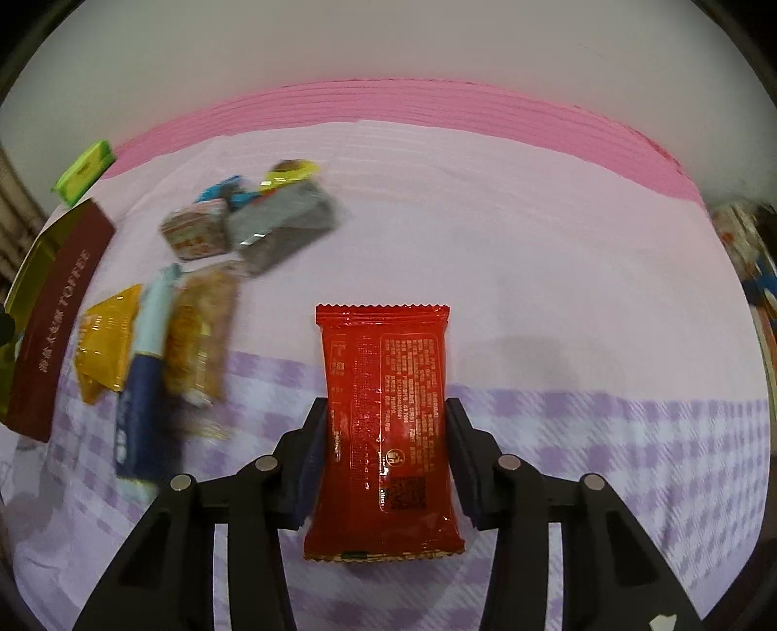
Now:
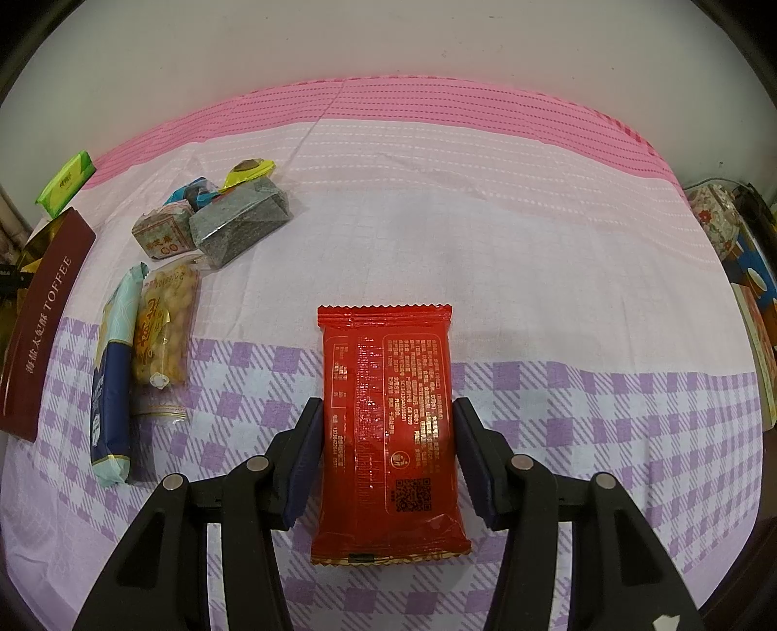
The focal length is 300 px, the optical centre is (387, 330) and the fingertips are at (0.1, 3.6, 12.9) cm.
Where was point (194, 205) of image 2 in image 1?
[231, 205]
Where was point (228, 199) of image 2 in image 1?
[269, 202]
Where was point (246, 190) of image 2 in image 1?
[289, 193]
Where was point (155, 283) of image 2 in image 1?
[189, 288]
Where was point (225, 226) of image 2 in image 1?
[266, 231]
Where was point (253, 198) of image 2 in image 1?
[297, 203]
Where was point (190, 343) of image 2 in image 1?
[229, 356]
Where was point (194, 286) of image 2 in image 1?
[232, 294]
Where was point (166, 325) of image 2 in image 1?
[203, 336]
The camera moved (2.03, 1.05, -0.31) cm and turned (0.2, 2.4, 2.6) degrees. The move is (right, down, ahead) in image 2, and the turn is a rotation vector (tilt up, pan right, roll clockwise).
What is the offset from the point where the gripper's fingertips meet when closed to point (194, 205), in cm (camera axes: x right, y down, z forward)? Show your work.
In image 1: (231, 205)
Lens distortion: too large to triangulate
Estimated depth ~ 15.6 cm
Right of the camera ~ -12.8 cm
Down from the camera ~ -8.3 cm
From the fingertips = (right, down, depth) - fingertips = (-12.8, -8.3, 15.6) - (0.1, 3.6, 12.9) = (-12.9, -11.9, 2.7) cm
If I closed now, would that point be between the fingertips? no
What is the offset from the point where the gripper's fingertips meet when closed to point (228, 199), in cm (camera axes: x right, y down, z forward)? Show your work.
In image 1: (269, 202)
Lens distortion: too large to triangulate
Estimated depth ~ 15.4 cm
Right of the camera ~ -9.9 cm
Down from the camera ~ -8.1 cm
From the fingertips = (right, down, depth) - fingertips = (-9.9, -8.1, 15.4) - (0.1, 3.6, 12.9) = (-10.0, -11.7, 2.5) cm
If I closed now, would that point be between the fingertips? no
